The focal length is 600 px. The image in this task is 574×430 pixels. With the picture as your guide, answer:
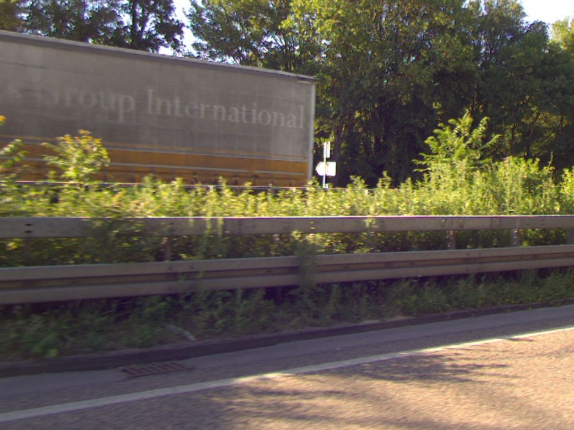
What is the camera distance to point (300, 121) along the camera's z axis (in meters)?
15.7

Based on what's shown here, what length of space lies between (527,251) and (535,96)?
3170 centimetres

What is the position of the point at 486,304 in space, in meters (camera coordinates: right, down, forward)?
(2.56, 1.10, 7.66)

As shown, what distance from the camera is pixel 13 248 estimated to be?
5.59 metres

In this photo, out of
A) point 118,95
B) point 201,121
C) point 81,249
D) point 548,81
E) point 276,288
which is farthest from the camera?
point 548,81

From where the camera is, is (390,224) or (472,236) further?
(472,236)

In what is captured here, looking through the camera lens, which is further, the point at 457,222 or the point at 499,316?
the point at 457,222

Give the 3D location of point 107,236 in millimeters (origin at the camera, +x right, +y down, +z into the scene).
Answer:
(-1664, 185, 5636)

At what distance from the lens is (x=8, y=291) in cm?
526

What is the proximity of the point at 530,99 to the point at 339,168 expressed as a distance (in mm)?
25854

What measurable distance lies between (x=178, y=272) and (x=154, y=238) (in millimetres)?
531

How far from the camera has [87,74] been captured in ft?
42.4

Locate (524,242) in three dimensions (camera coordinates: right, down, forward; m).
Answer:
(3.56, 0.40, 8.95)

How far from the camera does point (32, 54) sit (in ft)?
40.6

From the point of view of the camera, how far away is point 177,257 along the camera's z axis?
21.3 ft

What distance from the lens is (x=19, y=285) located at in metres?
5.29

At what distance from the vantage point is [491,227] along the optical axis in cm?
906

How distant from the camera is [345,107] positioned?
16292 millimetres

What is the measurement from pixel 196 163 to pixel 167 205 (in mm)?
7846

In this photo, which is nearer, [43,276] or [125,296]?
[43,276]

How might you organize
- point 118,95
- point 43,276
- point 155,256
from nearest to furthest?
point 43,276
point 155,256
point 118,95

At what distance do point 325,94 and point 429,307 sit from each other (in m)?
9.70

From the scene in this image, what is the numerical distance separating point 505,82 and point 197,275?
35891 mm
